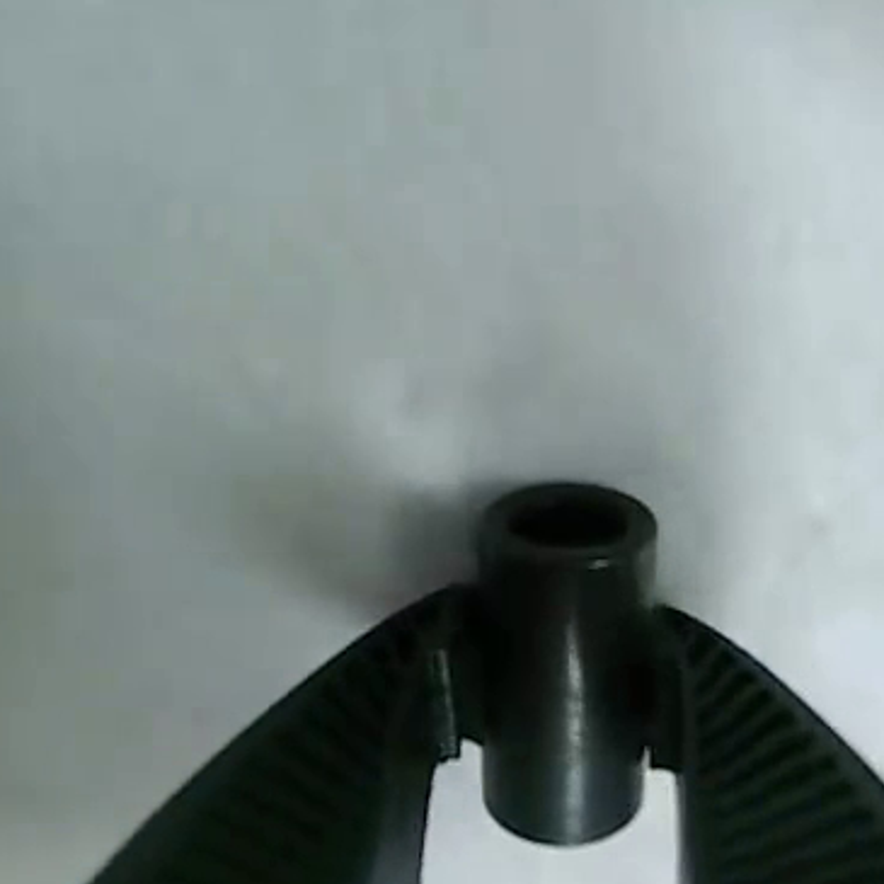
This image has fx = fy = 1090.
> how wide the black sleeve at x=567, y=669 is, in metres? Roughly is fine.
0.02
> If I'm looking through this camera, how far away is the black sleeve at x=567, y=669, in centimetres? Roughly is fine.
12
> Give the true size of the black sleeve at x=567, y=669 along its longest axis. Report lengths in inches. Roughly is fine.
2
